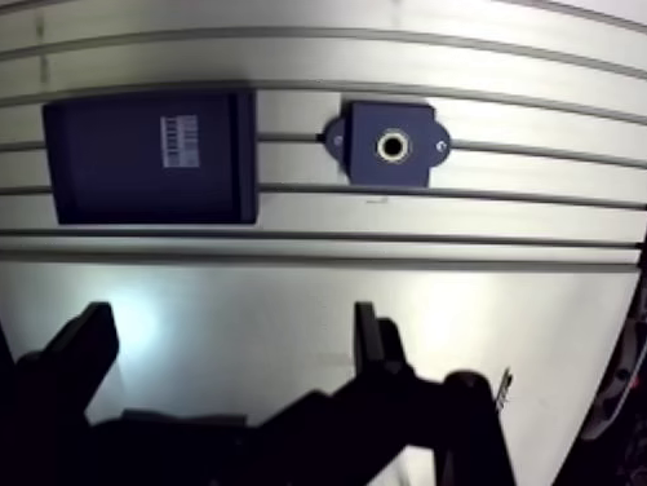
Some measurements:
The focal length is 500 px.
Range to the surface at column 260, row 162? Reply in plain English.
Its depth is about 46.8 cm.

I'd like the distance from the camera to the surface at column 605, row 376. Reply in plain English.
Close to 59.3 cm.

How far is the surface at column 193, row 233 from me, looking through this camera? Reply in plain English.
49.7 cm, roughly.

